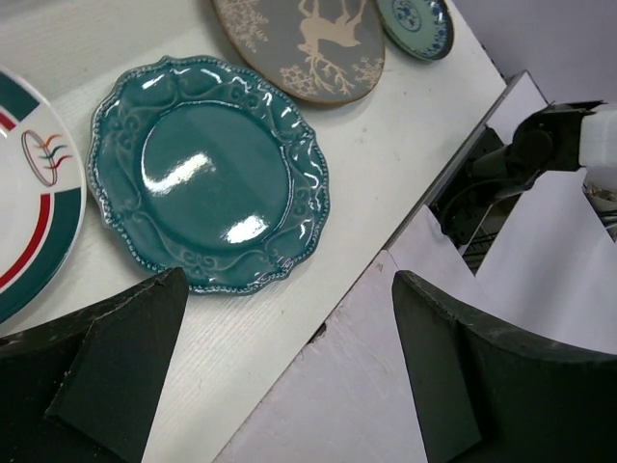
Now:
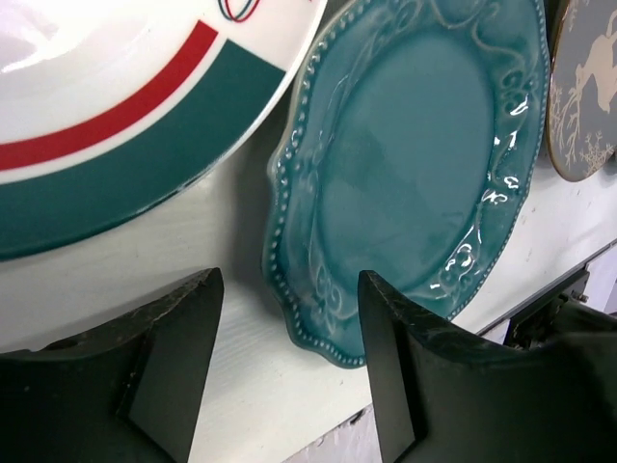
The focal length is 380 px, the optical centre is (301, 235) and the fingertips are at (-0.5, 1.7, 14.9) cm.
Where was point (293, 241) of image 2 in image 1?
[147, 247]
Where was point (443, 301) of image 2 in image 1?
[304, 224]
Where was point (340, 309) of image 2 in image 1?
[217, 265]
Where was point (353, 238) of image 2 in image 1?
[200, 227]
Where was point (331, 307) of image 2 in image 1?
[207, 267]
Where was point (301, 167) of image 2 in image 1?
[121, 215]
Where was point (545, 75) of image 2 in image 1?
[253, 77]
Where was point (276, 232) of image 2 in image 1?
[130, 248]
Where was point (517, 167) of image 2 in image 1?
[288, 125]
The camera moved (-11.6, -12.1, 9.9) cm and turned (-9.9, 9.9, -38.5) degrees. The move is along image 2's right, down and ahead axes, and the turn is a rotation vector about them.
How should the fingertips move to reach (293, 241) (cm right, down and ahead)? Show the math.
Match in image 1: (147, 247)
Lens distortion: small
Corrected for the turn = (147, 247) rotated by (9.9, -9.9, 38.5) degrees = (115, 49)
Parallax in y = 49 - 241 = -192 px
Pixels from centre = 49 - 235 = -186 px
Depth = (focal length · move down - pixels from centre · move ahead) / parallax = (380 · (-12.1) - (-186) · 9.9) / (-192) = (-4598 - (-1841.4)) / (-192) = -2756.6 / (-192) = 14.4 cm
Right of the camera = (x - centre x) · depth / focal length = (293 - 301) · 14.4 / 380 = -0.3 cm
Down from the camera = (y - centre y) · depth / focal length = (241 - 235) · 14.4 / 380 = 0.2 cm
From the fingertips = (right, down, depth) - fingertips = (-0.3, 0.2, 14.4) - (-0.5, 1.7, 14.9) = (0.2, -1.5, -0.5) cm
Between the fingers? maybe
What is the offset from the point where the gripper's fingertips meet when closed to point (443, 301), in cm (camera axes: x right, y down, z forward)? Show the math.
Match in image 1: (304, 224)
Lens distortion: small
Corrected for the turn = (304, 224) rotated by (9.9, -9.9, 38.5) degrees = (270, 144)
Parallax in x = 270 - 443 = -173 px
Pixels from centre = 270 - 301 = -31 px
Depth = (focal length · move right - pixels from centre · move ahead) / parallax = (380 · (-11.6) - (-31) · 9.9) / (-173) = (-4408 - (-306.9)) / (-173) = -4101.1 / (-173) = 23.7 cm
Right of the camera ≈ 9.0 cm
Down from the camera ≈ 4.2 cm
From the fingertips = (right, down, depth) - fingertips = (9.0, 4.2, 23.7) - (-0.5, 1.7, 14.9) = (9.5, 2.5, 8.8) cm
Between the fingers? no
